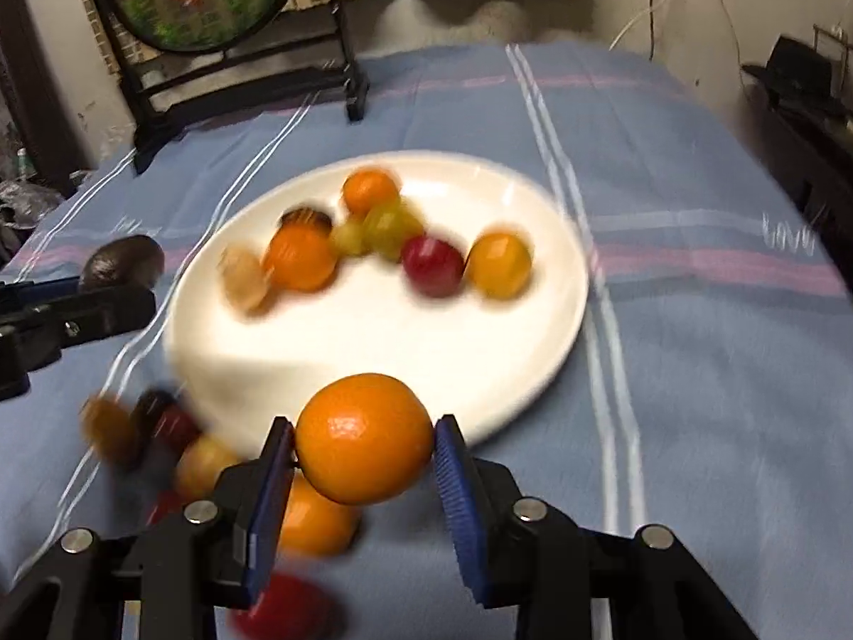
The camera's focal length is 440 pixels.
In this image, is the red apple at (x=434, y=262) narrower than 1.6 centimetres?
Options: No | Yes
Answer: No
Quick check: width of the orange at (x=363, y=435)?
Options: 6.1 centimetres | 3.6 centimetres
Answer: 3.6 centimetres
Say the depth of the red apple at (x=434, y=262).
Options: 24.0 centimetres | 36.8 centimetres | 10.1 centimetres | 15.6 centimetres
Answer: 24.0 centimetres
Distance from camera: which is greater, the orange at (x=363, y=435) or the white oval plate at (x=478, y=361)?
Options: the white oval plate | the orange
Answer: the white oval plate
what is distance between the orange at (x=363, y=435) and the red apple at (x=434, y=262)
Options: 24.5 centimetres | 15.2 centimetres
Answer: 15.2 centimetres
